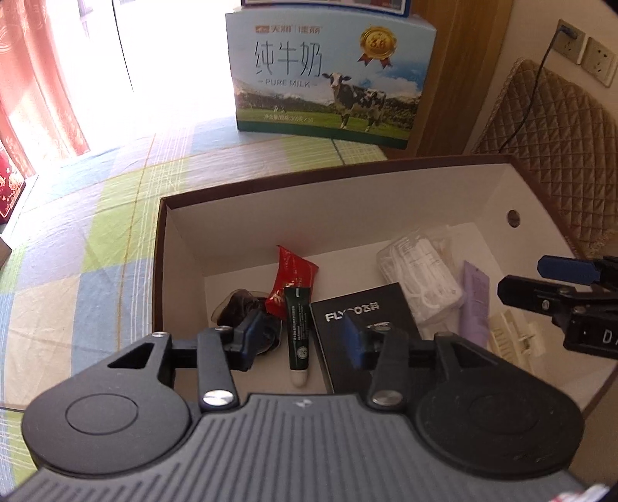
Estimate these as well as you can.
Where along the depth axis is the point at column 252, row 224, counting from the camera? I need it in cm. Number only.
23.7
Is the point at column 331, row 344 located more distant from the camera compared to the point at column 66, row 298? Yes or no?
no
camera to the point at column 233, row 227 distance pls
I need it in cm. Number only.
23.5
